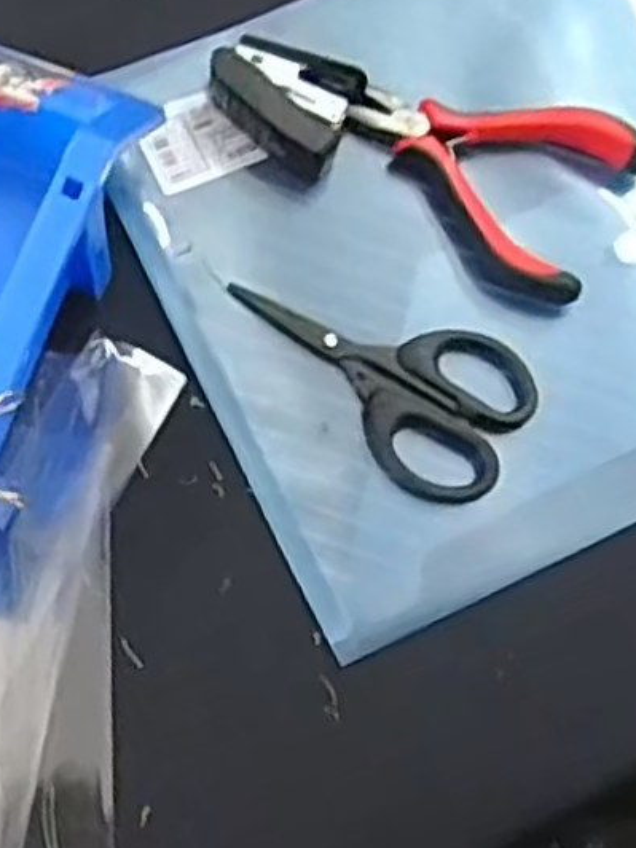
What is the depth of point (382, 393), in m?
0.370
